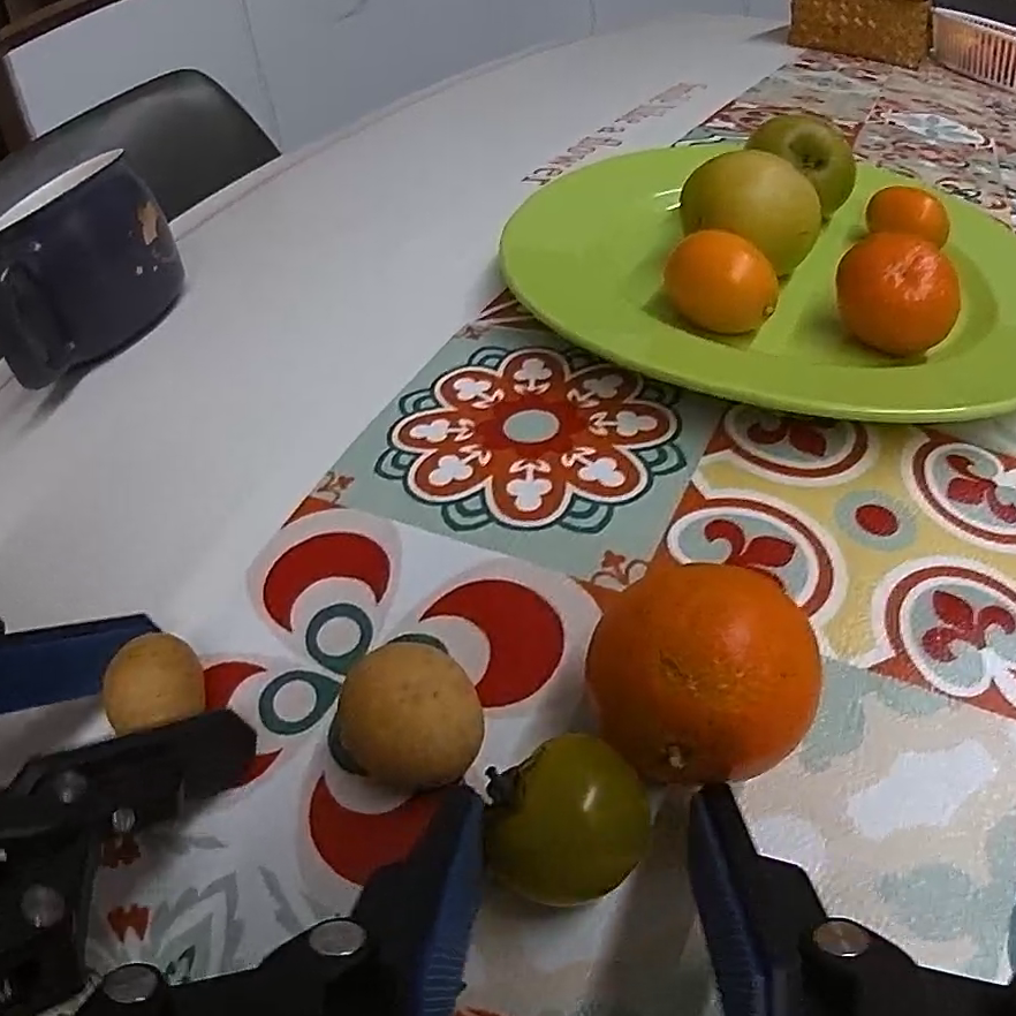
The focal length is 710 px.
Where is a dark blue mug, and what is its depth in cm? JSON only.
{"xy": [82, 277], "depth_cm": 22.4}
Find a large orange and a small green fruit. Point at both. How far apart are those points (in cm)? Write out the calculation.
Large orange: pixel (704, 670), depth ≈ 10.8 cm
Small green fruit: pixel (568, 818), depth ≈ 10.9 cm
Difference in the image plane ≈ 3.1 cm
Depth difference = 10.9 − 10.8 = 0.1 cm
Distance = √(difference in the image plane² + depth difference²) = √(3.1² + 0.1²) = 3.1 cm
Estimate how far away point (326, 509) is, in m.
0.187
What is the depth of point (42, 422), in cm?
24.0
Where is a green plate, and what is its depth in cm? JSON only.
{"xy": [600, 282], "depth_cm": 22.7}
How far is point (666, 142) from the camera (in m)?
0.354
